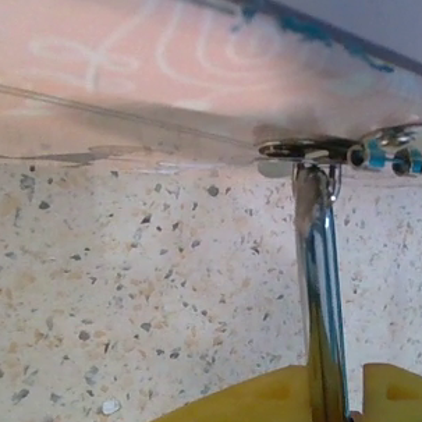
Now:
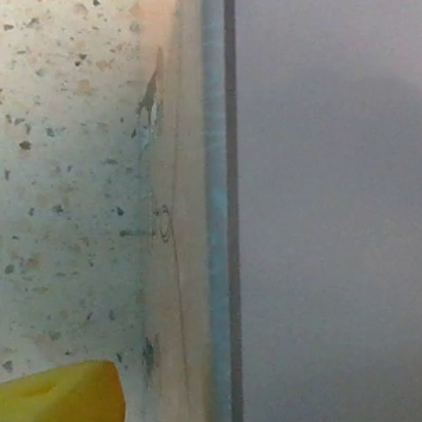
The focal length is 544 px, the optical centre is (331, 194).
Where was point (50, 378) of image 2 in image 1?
on the gripper
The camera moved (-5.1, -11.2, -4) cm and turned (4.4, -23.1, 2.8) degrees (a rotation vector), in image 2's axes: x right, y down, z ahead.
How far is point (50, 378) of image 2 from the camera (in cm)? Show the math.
Match in image 1: it moves with the camera, so can't triangulate
Estimated depth ~ 8.3 cm
